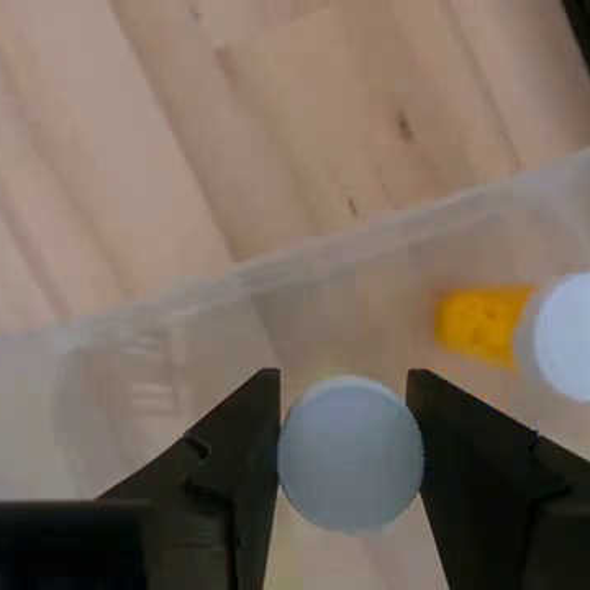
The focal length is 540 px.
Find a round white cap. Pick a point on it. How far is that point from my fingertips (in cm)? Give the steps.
Where the fingertips would meet: at (352, 390), depth ~ 10.9 cm
Round white cap: at (349, 454), depth ~ 9.6 cm
Forward = object depth - fingertip depth = 9.6 - 10.9 = -1.3 cm
Right of the fingertips ~ -0.2 cm
Down from the fingertips ~ 0.9 cm
Total distance = sqrt(forward**2 + right**2 + down**2) = sqrt((-1.3)**2 + (-0.2)**2 + 0.9**2) = 1.6 cm
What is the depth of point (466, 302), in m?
0.155
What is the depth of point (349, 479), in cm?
9.6
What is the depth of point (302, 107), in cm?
16.7
